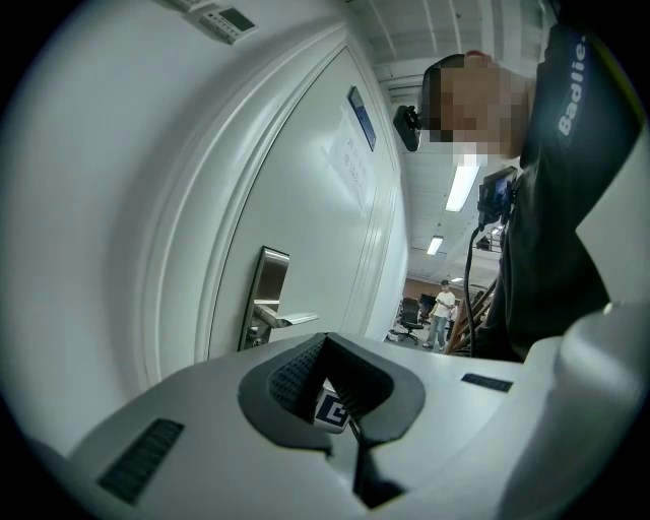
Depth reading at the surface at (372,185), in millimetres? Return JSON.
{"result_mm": 687}
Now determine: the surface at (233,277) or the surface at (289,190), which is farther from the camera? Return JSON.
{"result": "surface at (289,190)"}
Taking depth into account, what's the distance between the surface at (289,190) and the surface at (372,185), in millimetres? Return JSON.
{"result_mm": 537}
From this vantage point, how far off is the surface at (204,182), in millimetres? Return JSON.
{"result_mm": 151}
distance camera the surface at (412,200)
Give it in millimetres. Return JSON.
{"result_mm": 2119}
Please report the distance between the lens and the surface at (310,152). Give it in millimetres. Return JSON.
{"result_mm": 321}
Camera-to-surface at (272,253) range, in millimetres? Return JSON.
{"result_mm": 286}
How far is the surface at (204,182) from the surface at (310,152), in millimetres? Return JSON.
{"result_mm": 259}
